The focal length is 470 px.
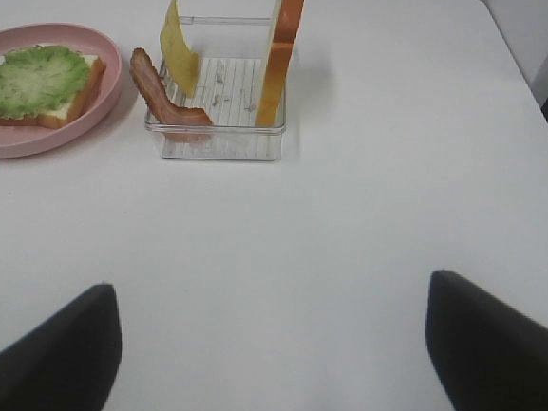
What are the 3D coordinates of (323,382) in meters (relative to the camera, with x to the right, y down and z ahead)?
(0.035, 0.125, 0.344)

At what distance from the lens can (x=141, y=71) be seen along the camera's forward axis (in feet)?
1.399

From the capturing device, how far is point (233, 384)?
0.342 m

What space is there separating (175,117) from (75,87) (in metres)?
0.129

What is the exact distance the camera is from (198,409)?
0.332 meters

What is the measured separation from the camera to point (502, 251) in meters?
0.413

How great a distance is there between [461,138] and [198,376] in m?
0.347

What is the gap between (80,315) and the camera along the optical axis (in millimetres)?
99

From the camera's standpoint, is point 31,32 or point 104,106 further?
point 31,32

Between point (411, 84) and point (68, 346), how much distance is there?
523 mm

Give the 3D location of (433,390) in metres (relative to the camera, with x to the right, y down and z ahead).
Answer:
(0.111, 0.129, 0.342)

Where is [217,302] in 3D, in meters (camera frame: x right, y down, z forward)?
(-0.045, 0.077, 0.380)

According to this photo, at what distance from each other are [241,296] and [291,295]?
0.040 meters

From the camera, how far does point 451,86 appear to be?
21.53 inches

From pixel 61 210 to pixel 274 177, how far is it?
0.200 metres

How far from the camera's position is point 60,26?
0.565 meters

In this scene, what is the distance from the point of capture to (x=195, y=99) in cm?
53.1

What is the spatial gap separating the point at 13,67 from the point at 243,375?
1.360 ft

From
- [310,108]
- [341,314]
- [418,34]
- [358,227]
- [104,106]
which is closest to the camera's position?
[341,314]

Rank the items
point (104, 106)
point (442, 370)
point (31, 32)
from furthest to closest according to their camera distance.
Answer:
1. point (31, 32)
2. point (104, 106)
3. point (442, 370)

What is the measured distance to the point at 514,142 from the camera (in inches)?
19.41

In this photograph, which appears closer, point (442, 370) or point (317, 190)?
point (442, 370)

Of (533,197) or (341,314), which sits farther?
(533,197)
